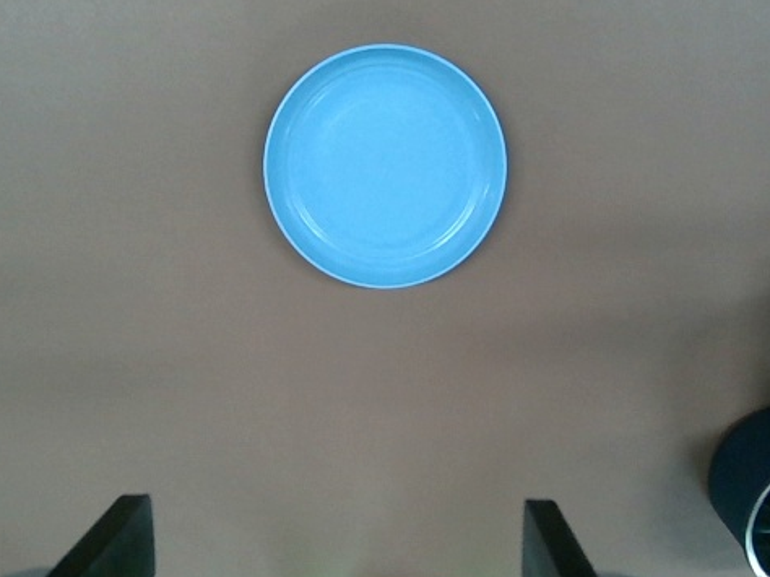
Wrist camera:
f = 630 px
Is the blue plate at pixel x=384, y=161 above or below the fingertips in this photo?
Above.

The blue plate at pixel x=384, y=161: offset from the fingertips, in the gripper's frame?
Right by 0.013 m, up by 0.120 m and forward by 0.381 m.

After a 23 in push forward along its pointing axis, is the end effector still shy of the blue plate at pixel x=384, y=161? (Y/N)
N.

